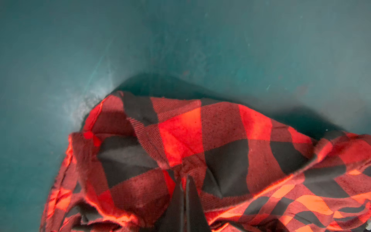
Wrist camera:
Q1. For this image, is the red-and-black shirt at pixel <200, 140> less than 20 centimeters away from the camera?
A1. Yes

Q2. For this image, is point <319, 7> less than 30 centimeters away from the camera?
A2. Yes

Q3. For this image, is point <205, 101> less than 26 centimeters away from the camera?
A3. Yes

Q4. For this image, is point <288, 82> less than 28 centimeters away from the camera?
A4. Yes

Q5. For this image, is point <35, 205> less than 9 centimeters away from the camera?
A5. No

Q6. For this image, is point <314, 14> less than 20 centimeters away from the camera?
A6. Yes

